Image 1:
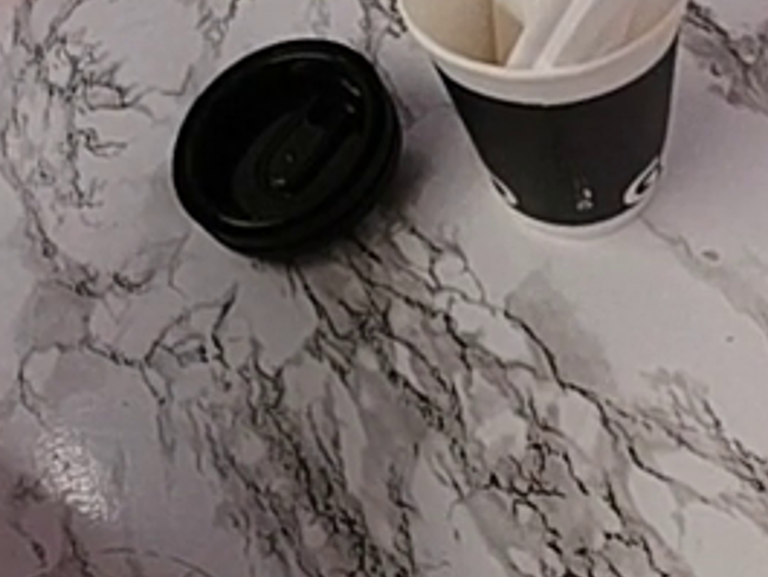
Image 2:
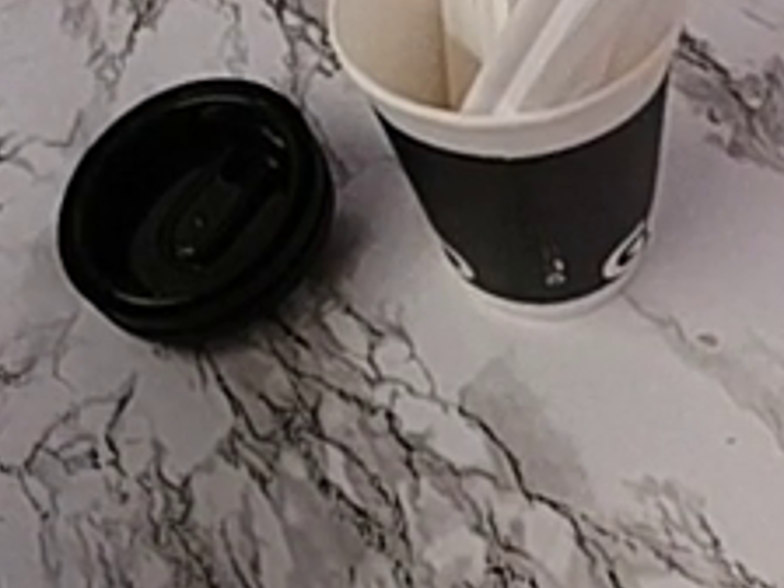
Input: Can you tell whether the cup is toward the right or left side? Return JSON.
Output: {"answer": "right"}
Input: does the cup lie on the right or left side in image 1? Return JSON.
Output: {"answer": "right"}
